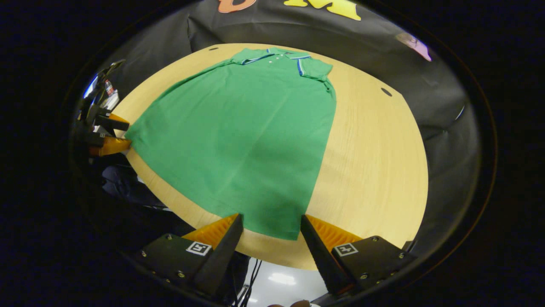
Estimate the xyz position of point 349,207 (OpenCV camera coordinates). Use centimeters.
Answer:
(10.2, 7.6, 15.1)

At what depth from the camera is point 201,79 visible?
253mm

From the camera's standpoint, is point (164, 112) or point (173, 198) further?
point (164, 112)

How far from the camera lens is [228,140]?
18.0cm

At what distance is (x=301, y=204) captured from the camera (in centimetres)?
15.1

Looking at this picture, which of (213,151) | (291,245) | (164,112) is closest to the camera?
(291,245)

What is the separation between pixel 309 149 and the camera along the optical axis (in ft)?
0.602

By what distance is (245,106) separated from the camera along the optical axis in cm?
21.2

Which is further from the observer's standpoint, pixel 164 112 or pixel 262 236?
pixel 164 112

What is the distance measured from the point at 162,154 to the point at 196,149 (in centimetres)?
6.6

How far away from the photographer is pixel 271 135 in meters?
0.189

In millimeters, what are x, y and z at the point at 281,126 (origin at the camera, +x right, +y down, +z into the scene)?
(12, -53, 198)

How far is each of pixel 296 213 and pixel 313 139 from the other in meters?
0.119

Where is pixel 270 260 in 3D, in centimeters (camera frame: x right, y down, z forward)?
(-0.3, 13.9, 11.7)

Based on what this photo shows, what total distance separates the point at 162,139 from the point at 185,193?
11.9cm

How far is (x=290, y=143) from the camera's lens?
0.185 meters

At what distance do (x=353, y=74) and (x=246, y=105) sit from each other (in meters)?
0.458

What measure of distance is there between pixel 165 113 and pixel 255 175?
0.773 ft

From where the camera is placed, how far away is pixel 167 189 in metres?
0.145

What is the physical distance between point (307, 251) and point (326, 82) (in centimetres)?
37.7

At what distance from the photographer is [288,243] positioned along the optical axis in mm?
129

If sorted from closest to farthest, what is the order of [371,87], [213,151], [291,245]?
[291,245]
[213,151]
[371,87]

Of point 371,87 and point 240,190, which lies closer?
point 240,190
